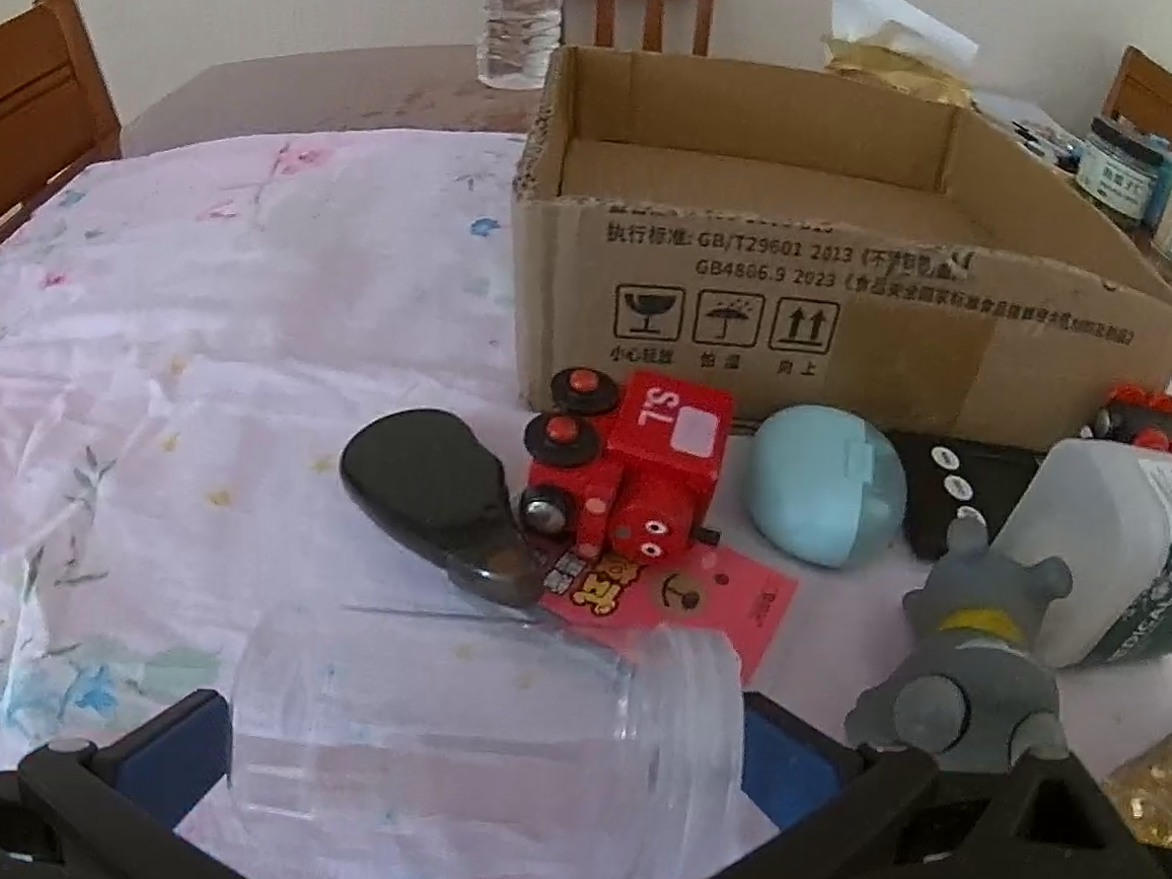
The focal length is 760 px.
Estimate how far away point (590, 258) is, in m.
0.20
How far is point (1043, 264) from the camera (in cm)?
17.2
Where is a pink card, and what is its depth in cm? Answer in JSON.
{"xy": [722, 590], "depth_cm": 18.5}
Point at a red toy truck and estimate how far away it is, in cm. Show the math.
Position in the image: (627, 466)
Edges: (531, 456), (719, 475)
Apparent size = √((719 - 531)² + (475 - 456)²) = 189 px
Real size ≈ 4.5 cm
Depth = focal length · real size / apparent size = 760 · 4.5 / 189 = 18.1 cm
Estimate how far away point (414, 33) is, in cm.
114.8
